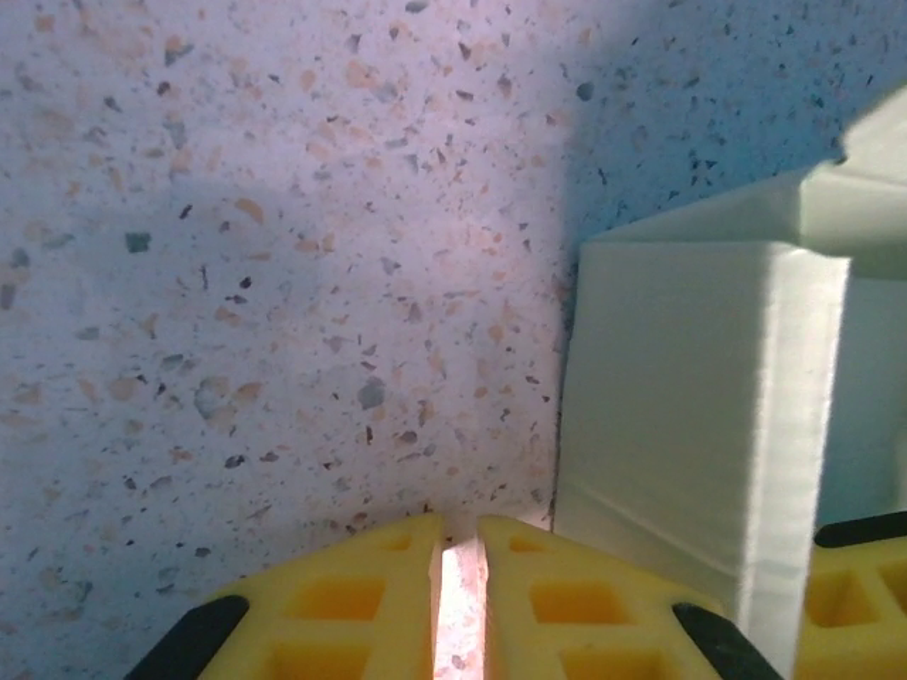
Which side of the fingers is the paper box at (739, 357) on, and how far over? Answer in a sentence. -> To be in line with the paper box at (739, 357), the fingertips should slide 3.3 centimetres to the right.
